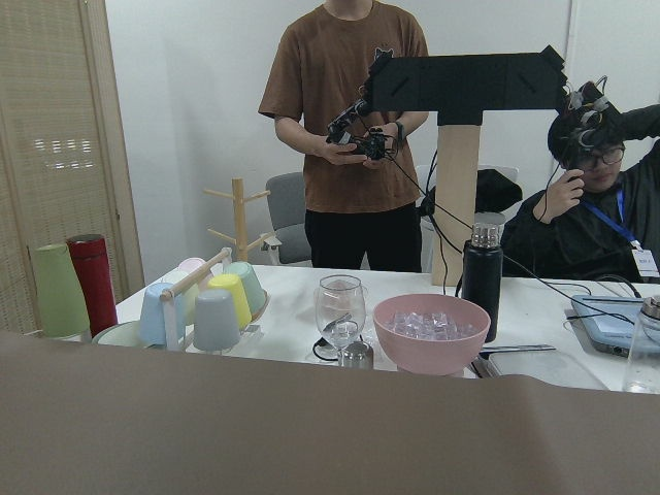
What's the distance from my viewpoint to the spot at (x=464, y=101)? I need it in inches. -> 42.7 inches
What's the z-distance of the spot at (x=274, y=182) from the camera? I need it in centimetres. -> 223.8 centimetres
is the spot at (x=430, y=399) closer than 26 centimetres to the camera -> nope
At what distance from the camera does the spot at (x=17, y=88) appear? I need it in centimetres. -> 145.6 centimetres
